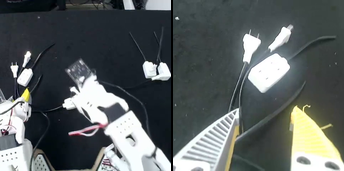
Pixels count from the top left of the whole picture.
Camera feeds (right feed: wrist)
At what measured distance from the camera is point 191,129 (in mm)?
162

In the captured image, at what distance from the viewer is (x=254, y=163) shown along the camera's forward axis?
162 mm

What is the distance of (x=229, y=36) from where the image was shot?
0.733ft

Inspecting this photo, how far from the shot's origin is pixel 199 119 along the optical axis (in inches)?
6.58

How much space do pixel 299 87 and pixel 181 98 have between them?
14.3cm

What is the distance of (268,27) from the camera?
0.250 m

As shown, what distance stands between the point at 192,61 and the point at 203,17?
0.075 metres

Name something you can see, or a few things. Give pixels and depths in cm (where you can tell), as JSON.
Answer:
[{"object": "outlet socket", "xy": [268, 71], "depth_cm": 19.0}, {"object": "cords", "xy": [239, 92]}]

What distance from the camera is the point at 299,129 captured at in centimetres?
10.1

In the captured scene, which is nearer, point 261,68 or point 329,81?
point 261,68

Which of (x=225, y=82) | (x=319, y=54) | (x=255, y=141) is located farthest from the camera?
(x=319, y=54)

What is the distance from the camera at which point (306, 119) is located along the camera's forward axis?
0.110 m

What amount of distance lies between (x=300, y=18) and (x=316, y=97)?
145 millimetres

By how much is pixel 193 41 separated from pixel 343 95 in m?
0.215

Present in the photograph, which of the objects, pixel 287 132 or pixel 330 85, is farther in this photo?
pixel 330 85

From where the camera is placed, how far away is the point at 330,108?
0.697ft

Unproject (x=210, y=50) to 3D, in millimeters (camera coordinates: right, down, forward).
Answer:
(-61, -45, 206)

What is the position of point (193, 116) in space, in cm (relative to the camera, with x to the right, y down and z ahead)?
(-6.7, 3.3, 16.7)
